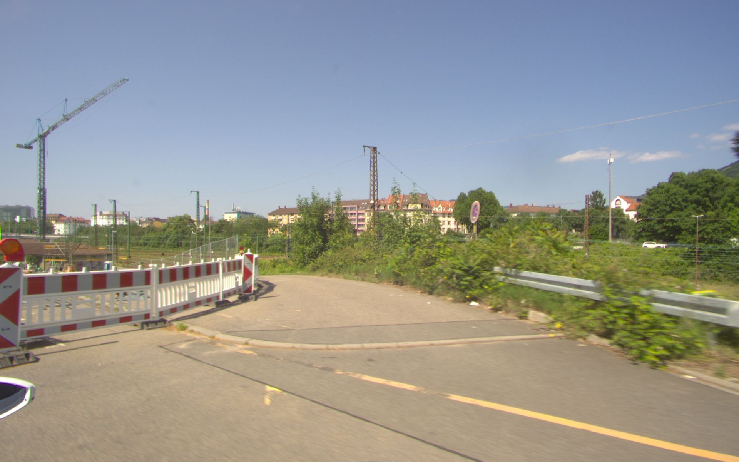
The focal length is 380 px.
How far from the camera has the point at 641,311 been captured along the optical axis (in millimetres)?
5177

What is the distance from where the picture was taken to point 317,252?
2379 centimetres

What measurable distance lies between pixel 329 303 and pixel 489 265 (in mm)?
3913

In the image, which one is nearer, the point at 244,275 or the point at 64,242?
the point at 244,275

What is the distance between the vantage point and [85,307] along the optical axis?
893 centimetres

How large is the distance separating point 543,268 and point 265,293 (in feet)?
24.5

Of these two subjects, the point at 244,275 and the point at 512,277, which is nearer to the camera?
the point at 512,277

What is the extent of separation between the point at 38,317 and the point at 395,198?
13.4 meters

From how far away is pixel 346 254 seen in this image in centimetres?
1868

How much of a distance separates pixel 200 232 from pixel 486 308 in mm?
71030

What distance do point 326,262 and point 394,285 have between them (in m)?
7.62

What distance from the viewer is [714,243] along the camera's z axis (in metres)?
65.3

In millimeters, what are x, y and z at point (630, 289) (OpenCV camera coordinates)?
(3706, 706, 5376)

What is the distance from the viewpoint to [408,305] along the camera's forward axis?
882 centimetres

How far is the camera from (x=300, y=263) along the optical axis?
77.8 ft

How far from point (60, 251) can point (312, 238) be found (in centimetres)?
6735

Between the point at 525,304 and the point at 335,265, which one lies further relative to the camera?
the point at 335,265

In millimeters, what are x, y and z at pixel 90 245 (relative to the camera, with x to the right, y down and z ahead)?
(-52705, 1337, 71244)

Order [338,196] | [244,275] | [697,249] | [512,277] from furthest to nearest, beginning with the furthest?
[697,249] > [338,196] > [244,275] > [512,277]

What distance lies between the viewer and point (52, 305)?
9.24 m

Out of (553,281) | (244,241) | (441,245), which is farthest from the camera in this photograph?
(244,241)

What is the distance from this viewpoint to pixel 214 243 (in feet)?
74.1

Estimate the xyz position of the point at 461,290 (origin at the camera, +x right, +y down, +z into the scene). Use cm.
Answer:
(225, 122, 925)
